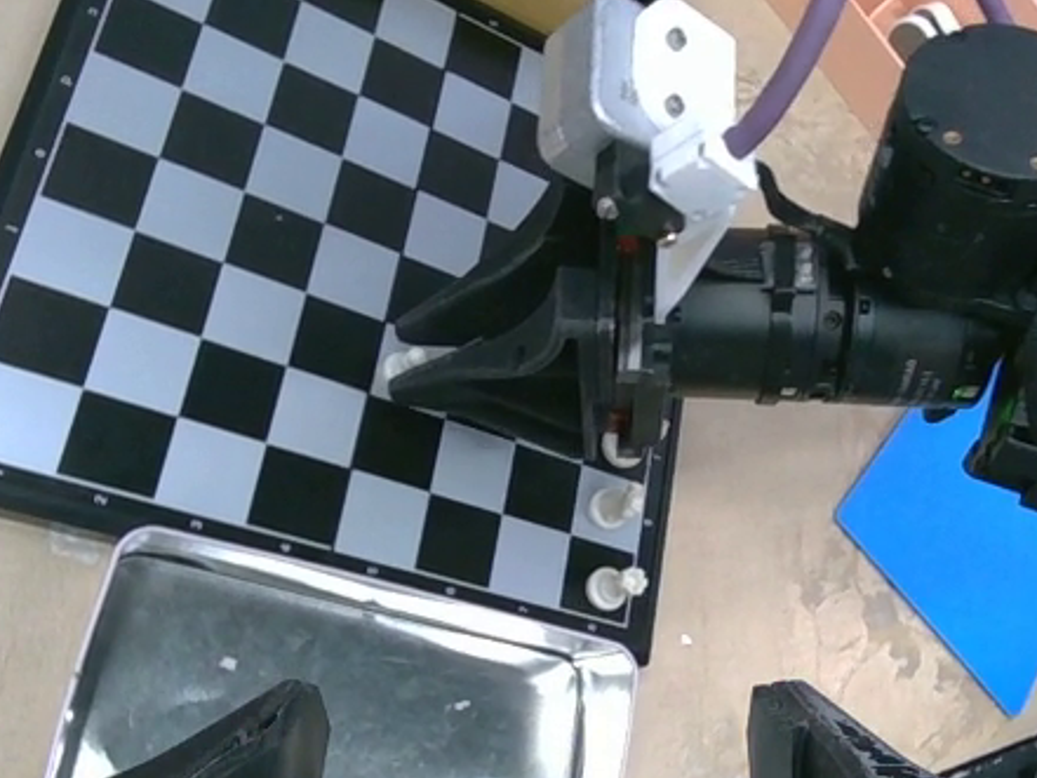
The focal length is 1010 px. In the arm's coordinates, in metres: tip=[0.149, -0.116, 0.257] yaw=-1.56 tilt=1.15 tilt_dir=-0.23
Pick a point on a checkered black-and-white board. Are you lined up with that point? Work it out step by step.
Checkered black-and-white board: pixel (273, 163)
Spot straight below the gripper: (247, 760)
Error right in the picture ≈ -0.016 m, ignoring height (the point only appears right of the landing spot because of the viewpoint)
Error up in the picture ≈ 0.227 m
Picture right, in the arm's axes = (cos(yaw), sin(yaw)) = (cos(-1.56), sin(-1.56)) = (0.011, -1.000)
Picture up, in the arm's axes = (-sin(yaw), cos(yaw)) = (1.000, 0.011)
Move = error right · picture right + error up · picture up = -0.016 · (0.011, -1.000) + 0.227 · (1.000, 0.011) = (0.227, 0.018) m
Target = tip + move = (0.149, -0.116) + (0.227, 0.018) = (0.376, -0.098) m
Length of the move = √(0.227² + 0.018²) = 0.228 m
Lined up (within 0.02 m)? 0.228 ≥ 0.02, so no
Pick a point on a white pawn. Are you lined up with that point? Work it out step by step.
White pawn: pixel (619, 586)
Spot straight below the gripper: (247, 760)
Error right in the picture ≈ 0.140 m
Error up in the picture ≈ 0.074 m
Picture right, in the arm's axes = (cos(yaw), sin(yaw)) = (cos(-1.56), sin(-1.56)) = (0.011, -1.000)
Picture up, in the arm's axes = (-sin(yaw), cos(yaw)) = (1.000, 0.011)
Move = error right · picture right + error up · picture up = 0.140 · (0.011, -1.000) + 0.074 · (1.000, 0.011) = (0.076, -0.139) m
Target = tip + move = (0.149, -0.116) + (0.076, -0.139) = (0.225, -0.255) m
Length of the move = √(0.076² + (-0.139)²) = 0.158 m
Lined up (within 0.02 m)? 0.158 ≥ 0.02, so no
